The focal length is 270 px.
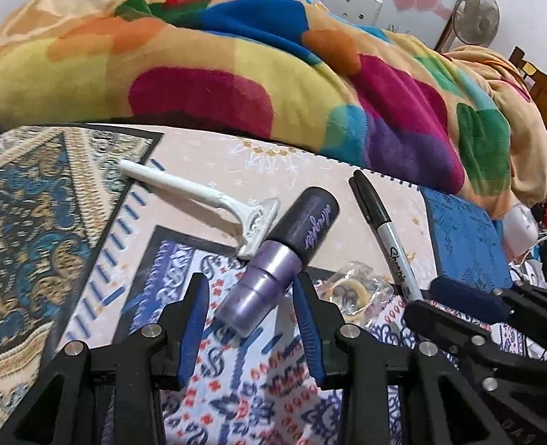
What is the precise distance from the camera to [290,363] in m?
0.12

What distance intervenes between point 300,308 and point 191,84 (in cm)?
20.2

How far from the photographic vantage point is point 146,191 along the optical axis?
0.15 meters

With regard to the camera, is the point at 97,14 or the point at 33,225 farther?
the point at 97,14

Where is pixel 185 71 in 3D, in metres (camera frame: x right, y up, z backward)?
(-0.075, 0.133, -0.199)

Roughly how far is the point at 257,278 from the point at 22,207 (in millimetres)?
163

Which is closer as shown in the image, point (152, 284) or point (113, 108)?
point (152, 284)

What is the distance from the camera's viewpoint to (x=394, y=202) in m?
0.20

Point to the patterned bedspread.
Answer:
[12, 264]

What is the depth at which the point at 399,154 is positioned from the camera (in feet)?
0.84

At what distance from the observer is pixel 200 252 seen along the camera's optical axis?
13.7 centimetres

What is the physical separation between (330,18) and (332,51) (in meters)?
0.06

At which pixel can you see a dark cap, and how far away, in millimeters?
[307, 223], 133 millimeters

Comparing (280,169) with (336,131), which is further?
(336,131)

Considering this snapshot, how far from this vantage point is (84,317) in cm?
10.0

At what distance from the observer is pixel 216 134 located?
0.19m

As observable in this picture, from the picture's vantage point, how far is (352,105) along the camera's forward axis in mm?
246

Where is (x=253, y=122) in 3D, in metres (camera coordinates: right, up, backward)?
(-0.018, 0.091, -0.233)

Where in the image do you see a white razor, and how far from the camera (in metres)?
[208, 203], 0.141 metres

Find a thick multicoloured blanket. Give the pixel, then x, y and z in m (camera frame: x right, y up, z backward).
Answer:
(251, 77), at (-0.018, 0.132, -0.218)

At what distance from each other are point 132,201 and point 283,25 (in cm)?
26.4
